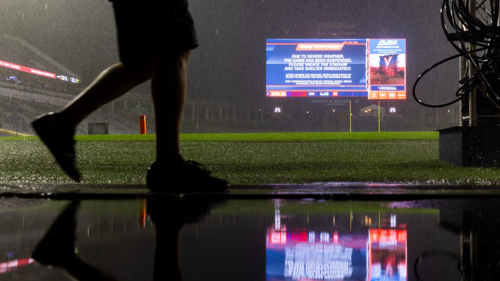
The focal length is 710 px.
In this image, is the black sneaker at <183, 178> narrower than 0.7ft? Yes
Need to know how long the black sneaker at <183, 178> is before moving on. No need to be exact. I'd guess 1ft.
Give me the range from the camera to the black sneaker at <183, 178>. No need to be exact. The depth is 8ft.
